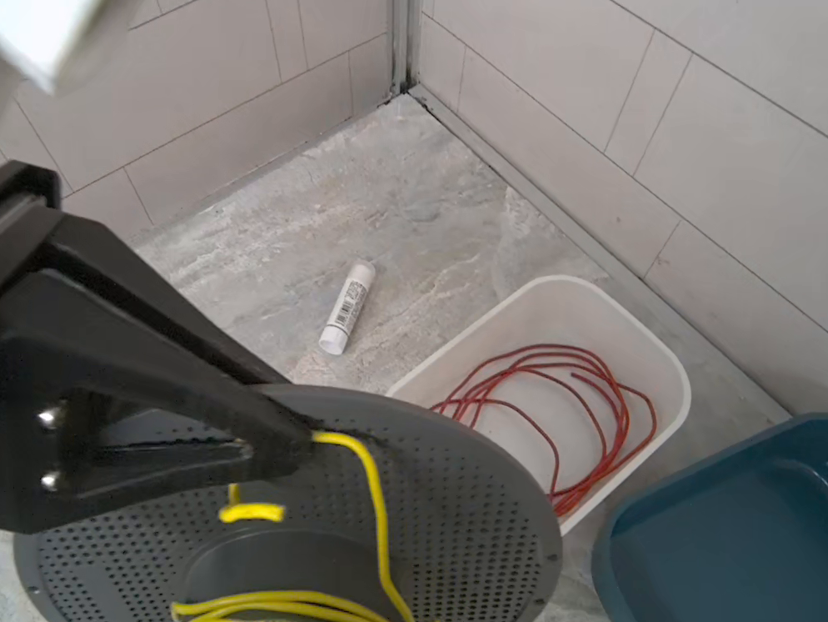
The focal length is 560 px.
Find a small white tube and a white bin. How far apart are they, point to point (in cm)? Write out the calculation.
Small white tube: at (359, 280), depth ≈ 56.6 cm
White bin: at (559, 308), depth ≈ 52.6 cm
Gap across the image ≈ 18.9 cm
Depth gap = 56.6 − 52.6 = 4.0 cm
Distance = √(gap across the image² + depth gap²) = √(18.9² + 4.0²) = 19.3 cm
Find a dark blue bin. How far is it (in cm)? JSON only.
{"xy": [798, 589], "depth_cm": 43.6}
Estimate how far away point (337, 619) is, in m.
0.16
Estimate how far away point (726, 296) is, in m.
0.52
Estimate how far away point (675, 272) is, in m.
0.56
